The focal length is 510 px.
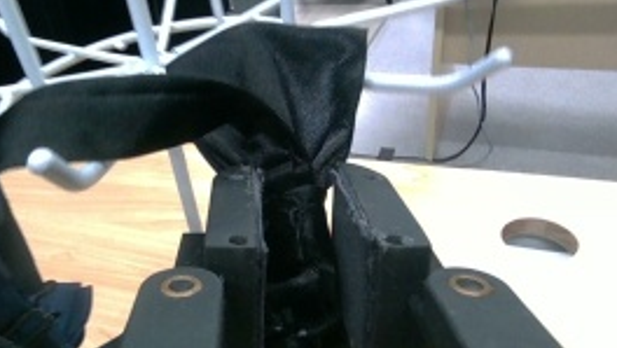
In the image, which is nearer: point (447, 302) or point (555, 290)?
point (447, 302)

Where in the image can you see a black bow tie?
(293,99)

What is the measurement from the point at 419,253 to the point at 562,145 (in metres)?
1.788

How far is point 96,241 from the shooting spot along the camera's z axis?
1.324 ft

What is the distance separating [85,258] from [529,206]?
350 mm

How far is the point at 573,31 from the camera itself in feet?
4.373

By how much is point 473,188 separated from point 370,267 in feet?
1.244

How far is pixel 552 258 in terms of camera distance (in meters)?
0.362

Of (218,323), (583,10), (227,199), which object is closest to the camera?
(218,323)

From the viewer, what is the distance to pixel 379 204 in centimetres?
9.0

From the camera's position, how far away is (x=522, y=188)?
1.417ft

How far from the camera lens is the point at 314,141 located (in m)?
0.107

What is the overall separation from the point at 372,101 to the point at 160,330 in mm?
2025

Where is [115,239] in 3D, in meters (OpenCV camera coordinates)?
(-0.160, 0.054, 0.404)

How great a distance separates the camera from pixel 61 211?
44.4 cm

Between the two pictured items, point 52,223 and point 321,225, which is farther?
point 52,223

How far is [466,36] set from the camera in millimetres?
1407

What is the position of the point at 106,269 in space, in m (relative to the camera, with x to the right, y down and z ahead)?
(-0.156, 0.074, 0.374)
